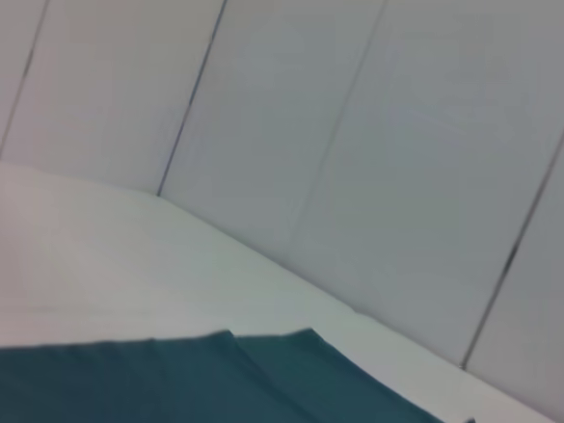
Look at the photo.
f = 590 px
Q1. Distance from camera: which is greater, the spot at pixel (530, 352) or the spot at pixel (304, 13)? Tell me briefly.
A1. The spot at pixel (304, 13) is deeper.

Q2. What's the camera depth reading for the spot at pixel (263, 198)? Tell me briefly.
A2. Maybe 121.8 cm.

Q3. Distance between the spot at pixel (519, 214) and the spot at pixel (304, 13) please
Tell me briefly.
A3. Looks like 58.9 cm.

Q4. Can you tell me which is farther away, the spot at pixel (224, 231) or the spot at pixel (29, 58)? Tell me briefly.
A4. The spot at pixel (224, 231) is more distant.

